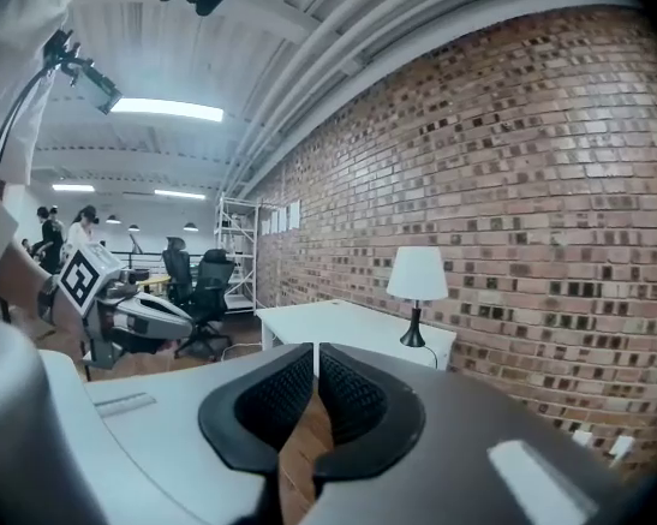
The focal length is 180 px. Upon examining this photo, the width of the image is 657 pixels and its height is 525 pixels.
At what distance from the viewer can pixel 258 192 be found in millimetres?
2951

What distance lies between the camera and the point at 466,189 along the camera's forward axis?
2.227 feet

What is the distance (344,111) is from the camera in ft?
4.183

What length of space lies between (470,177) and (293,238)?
5.224 feet

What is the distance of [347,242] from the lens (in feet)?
4.182

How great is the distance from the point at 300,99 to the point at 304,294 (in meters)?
1.915

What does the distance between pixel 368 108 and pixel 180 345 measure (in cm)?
272.5

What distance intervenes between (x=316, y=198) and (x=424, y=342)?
1379 mm

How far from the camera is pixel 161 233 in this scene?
151.88 inches

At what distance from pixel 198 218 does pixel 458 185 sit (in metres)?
5.735

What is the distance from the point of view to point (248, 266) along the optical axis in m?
3.029

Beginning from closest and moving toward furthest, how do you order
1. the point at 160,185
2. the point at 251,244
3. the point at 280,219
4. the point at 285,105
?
the point at 285,105 → the point at 280,219 → the point at 251,244 → the point at 160,185

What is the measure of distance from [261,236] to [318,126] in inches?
71.17

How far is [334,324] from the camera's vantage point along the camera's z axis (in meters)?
0.842

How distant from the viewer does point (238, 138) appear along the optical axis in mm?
2477

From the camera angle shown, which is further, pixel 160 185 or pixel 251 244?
pixel 160 185

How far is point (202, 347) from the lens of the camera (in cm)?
165.3

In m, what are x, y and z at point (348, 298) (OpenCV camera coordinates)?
(0.144, 0.252, 1.257)

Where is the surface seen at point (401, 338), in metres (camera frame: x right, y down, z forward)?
(0.291, 0.299, 0.671)

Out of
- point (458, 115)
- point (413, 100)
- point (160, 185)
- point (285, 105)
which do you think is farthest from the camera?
point (160, 185)

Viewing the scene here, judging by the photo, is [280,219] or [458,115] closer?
[458,115]

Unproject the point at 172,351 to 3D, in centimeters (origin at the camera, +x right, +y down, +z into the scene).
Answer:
(-163.4, 97.2, 143.2)
